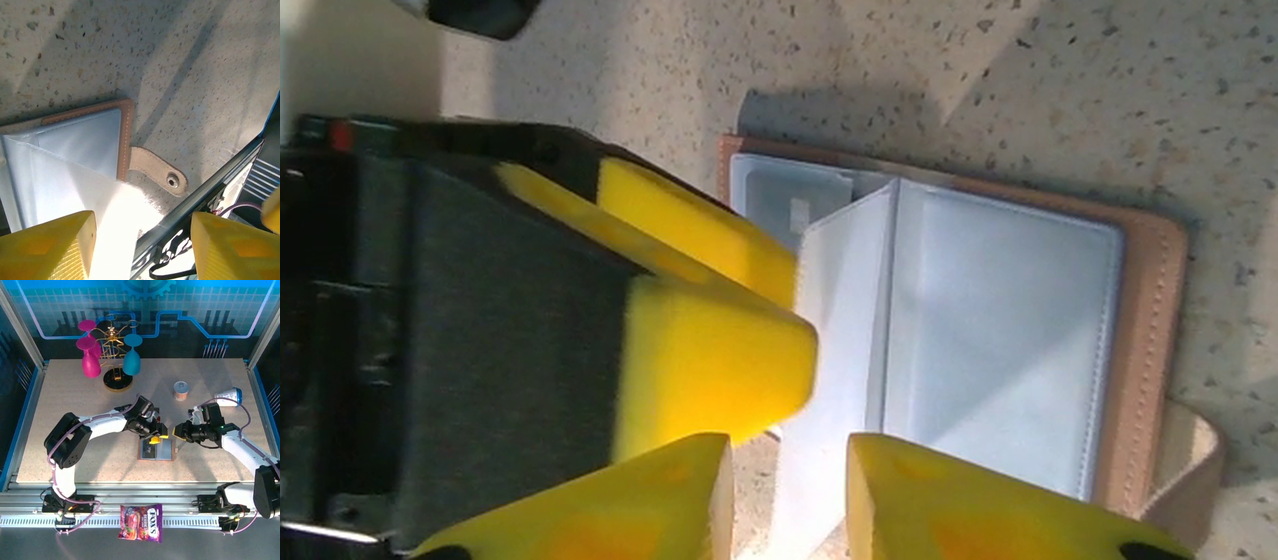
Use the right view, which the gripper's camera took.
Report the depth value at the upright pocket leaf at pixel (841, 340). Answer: 7.7 inches
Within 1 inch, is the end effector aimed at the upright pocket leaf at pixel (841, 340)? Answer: No
